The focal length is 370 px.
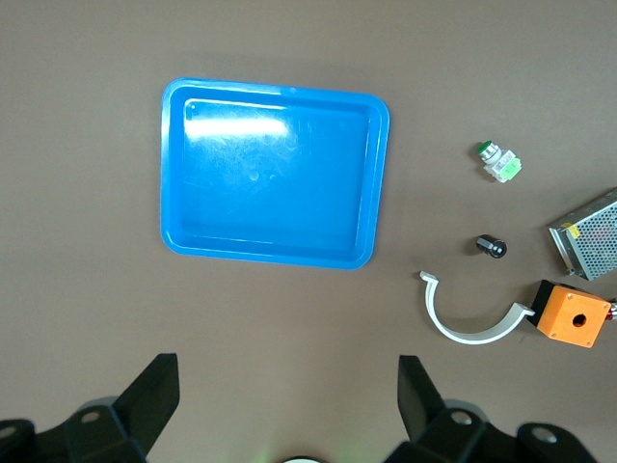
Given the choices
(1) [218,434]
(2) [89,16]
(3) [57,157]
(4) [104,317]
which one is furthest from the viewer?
(1) [218,434]

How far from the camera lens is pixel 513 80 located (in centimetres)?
55.4

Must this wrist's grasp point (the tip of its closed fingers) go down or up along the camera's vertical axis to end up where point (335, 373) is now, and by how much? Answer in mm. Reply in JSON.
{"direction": "down", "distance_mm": 183}

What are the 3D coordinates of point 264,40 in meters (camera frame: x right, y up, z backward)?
(-0.069, 0.288, -0.547)

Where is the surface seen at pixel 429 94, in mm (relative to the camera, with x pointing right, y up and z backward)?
(178, 213, -560)

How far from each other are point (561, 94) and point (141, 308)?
755 mm

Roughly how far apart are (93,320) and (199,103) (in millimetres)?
416

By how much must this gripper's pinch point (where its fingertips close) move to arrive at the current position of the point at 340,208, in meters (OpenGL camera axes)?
(0.057, 0.105, -0.434)

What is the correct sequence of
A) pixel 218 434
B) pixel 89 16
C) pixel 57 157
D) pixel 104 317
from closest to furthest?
pixel 89 16, pixel 57 157, pixel 104 317, pixel 218 434

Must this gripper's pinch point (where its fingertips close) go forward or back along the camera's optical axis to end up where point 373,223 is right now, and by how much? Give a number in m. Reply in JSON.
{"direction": "forward", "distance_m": 0.412}

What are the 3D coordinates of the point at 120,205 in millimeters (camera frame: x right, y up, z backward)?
(-309, 48, -603)

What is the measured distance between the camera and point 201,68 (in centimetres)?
55.7

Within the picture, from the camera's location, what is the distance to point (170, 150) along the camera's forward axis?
1.829 ft

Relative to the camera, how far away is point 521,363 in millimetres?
655

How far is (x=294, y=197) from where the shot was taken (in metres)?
0.59

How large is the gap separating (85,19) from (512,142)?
26.23 inches

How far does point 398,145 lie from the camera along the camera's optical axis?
1.893 ft

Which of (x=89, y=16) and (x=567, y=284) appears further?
(x=567, y=284)

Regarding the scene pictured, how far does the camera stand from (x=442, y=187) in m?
0.59

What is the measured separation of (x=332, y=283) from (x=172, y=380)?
48.9 centimetres

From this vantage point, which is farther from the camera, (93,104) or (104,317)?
(104,317)

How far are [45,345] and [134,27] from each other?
557 mm

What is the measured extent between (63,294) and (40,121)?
287 millimetres

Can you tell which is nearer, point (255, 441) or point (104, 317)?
point (104, 317)

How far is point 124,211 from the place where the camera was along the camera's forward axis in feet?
1.99

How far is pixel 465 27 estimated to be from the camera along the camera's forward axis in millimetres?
540

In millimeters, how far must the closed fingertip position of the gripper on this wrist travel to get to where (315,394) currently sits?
556
